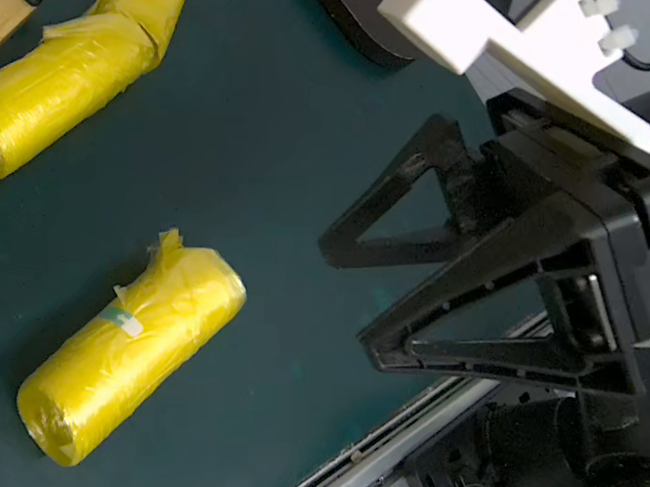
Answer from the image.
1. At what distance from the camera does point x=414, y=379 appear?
0.537m
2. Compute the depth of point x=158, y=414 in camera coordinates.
0.370m
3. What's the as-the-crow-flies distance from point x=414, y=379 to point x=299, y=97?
0.229m
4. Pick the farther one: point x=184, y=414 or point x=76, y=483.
point x=184, y=414
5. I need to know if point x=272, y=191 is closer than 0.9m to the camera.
yes
